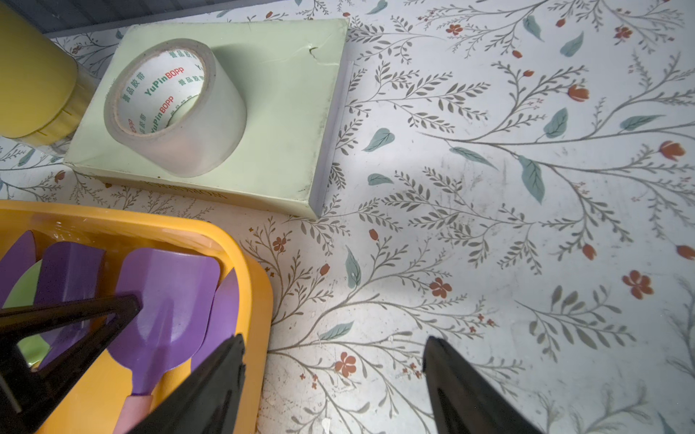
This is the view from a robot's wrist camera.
Is advancing the gripper 1 inch too little to take its fingertips up to the pink handle at (138,403)?
Answer: yes
The pink handle at (138,403) right or left of gripper?
Answer: left
gripper stays still: does the shovel at (172,281) need to go right to line up with it?
Answer: yes
Regarding the picture, is the shovel at (172,281) down or up from the pink handle at (138,403)?
Answer: up
